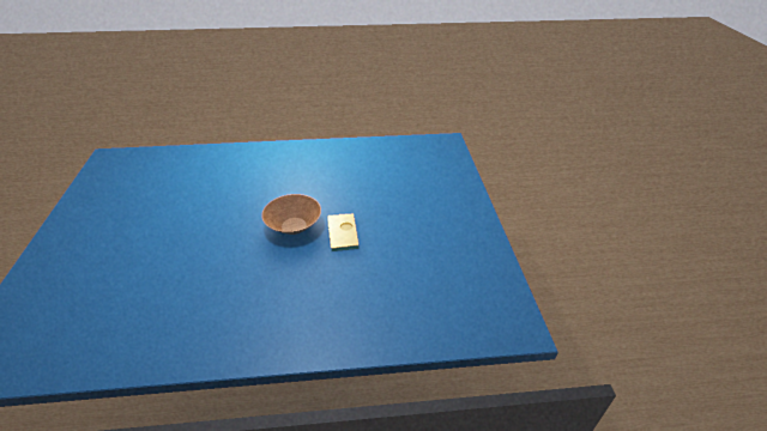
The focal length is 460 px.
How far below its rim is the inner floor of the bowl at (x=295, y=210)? 4.6cm
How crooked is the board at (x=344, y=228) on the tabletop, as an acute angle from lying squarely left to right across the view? 81°
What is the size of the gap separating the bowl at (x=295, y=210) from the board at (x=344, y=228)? 3.3cm
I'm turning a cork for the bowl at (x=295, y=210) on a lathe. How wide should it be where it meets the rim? 14.2cm
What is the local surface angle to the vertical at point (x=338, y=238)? 90°
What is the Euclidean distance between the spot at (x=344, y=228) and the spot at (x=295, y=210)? 14.5cm
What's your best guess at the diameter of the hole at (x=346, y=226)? 3.3cm
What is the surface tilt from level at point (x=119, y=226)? 0°
